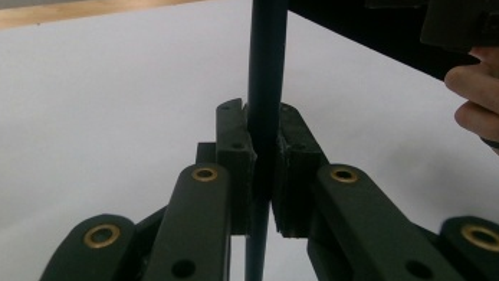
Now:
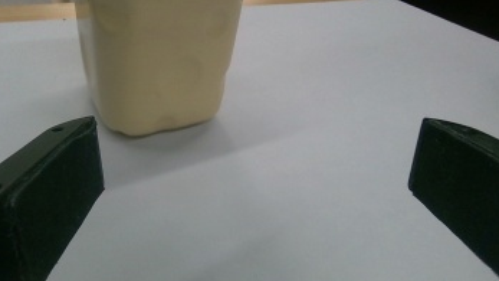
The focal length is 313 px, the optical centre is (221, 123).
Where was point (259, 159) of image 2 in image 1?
out of view
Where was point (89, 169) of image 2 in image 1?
on the gripper
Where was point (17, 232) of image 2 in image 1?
on the gripper
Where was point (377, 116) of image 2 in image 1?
[182, 153]
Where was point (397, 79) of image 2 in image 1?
[224, 98]
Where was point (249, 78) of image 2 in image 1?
[27, 126]
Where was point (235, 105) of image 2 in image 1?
out of view
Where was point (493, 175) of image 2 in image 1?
on the gripper
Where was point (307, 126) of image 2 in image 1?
[81, 186]
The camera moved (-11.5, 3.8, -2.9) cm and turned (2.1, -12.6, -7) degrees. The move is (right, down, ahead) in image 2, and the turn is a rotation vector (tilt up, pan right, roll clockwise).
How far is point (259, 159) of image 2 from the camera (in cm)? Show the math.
Same point in image 1: out of view, so can't triangulate
Depth ≈ 20.5 cm
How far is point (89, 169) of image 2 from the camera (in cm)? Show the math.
Same point in image 1: it moves with the camera, so can't triangulate
Depth ≈ 8.6 cm
